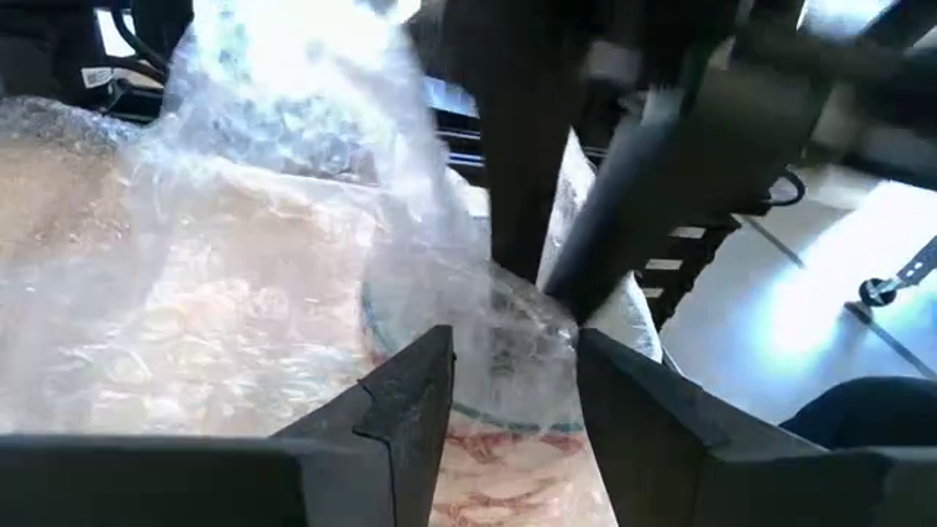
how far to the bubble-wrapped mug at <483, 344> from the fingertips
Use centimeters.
1.1
